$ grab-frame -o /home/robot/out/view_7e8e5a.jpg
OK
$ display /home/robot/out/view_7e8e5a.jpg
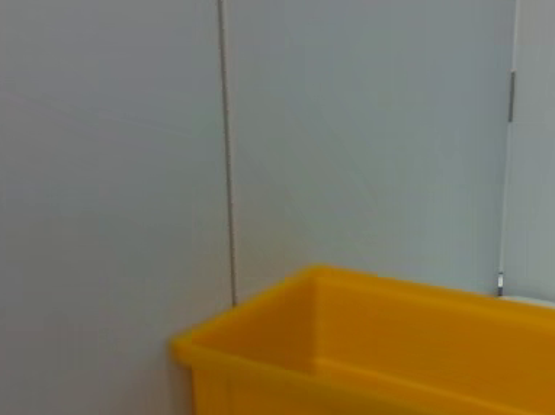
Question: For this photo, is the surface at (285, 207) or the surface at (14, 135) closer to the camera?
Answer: surface at (14, 135)

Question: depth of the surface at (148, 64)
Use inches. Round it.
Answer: 16

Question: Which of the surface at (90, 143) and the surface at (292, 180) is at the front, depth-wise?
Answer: surface at (90, 143)

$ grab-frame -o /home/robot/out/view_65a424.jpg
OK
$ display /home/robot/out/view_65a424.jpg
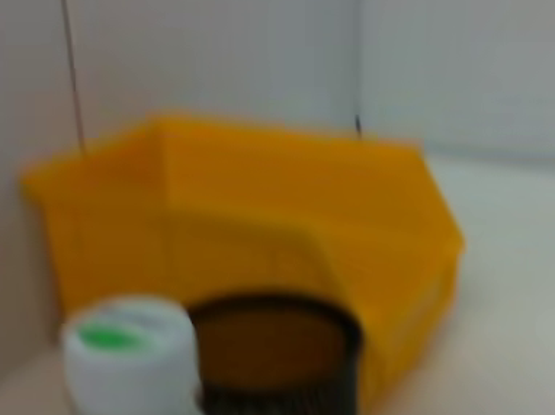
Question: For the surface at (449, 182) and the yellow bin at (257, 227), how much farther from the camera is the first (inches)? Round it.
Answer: 15

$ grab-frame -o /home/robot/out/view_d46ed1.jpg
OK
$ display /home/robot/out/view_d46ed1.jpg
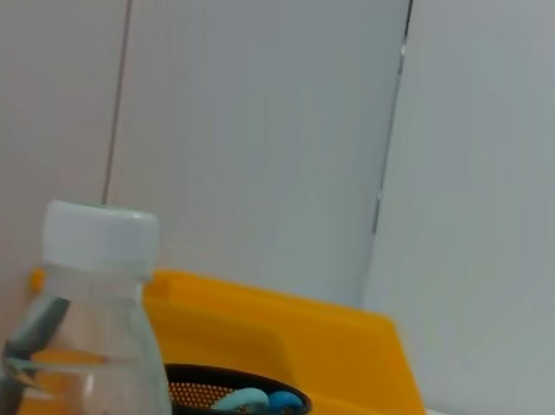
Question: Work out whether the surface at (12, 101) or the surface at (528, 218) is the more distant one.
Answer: surface at (528, 218)

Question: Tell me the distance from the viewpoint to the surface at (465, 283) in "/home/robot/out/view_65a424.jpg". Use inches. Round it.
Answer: 24

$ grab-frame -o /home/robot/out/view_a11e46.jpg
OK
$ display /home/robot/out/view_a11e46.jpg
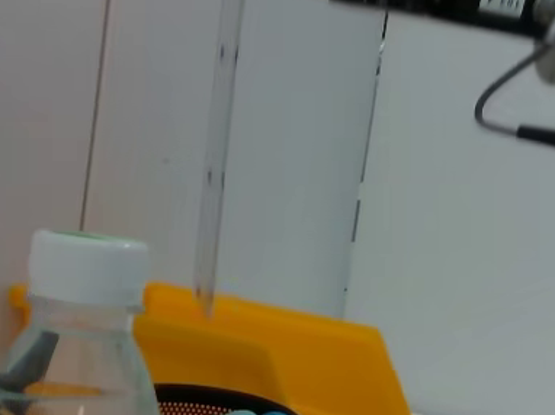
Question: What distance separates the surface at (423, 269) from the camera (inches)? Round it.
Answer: 35

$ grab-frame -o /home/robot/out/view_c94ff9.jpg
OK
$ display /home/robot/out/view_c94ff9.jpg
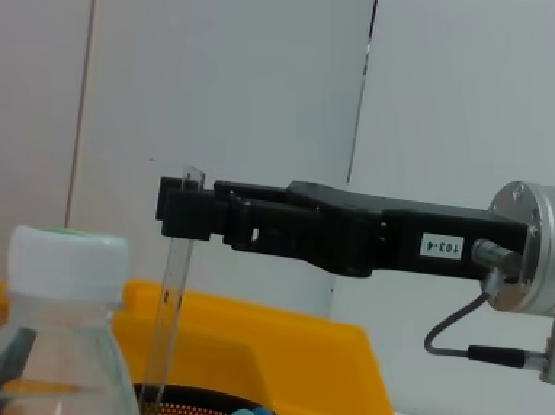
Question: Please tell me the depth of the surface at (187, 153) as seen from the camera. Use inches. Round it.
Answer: 27

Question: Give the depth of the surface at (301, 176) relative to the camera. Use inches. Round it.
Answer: 33

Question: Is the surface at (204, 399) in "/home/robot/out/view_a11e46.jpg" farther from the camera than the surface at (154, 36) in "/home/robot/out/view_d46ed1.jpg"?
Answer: No.

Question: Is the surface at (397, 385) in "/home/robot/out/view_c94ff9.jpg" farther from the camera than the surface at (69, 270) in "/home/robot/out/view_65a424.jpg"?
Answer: Yes.

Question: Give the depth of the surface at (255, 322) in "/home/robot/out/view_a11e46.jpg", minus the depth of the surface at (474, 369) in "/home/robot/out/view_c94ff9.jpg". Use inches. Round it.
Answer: -10

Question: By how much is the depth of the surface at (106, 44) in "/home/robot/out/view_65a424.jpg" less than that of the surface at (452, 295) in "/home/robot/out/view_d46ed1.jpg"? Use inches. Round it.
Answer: 13

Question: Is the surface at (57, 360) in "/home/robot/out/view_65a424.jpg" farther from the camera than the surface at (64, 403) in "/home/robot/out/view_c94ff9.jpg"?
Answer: Yes.

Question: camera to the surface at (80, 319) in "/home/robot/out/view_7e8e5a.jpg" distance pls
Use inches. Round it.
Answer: 15

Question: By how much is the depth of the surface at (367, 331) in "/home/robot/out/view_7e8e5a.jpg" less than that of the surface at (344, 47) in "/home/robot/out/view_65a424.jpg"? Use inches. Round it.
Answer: 13

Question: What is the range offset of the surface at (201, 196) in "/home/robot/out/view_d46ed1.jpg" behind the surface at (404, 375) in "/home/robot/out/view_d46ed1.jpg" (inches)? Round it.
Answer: 5

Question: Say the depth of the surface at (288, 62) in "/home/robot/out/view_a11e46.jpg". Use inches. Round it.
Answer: 30

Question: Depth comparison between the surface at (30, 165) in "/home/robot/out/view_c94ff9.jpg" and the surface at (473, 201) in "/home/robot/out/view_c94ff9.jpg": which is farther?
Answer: surface at (473, 201) in "/home/robot/out/view_c94ff9.jpg"

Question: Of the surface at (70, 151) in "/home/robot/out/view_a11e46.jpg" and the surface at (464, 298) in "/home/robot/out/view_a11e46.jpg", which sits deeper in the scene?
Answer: surface at (464, 298) in "/home/robot/out/view_a11e46.jpg"

